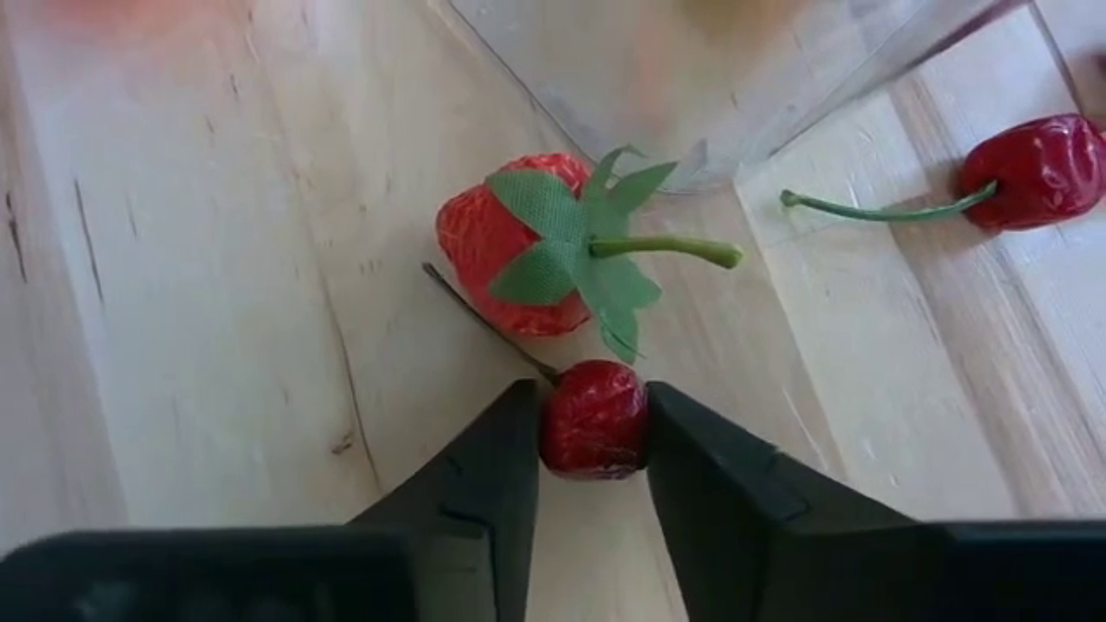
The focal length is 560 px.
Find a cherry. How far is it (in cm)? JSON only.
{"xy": [595, 420], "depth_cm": 9.5}
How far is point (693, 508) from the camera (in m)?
0.08
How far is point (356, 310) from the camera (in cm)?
11.0
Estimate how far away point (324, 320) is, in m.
0.11
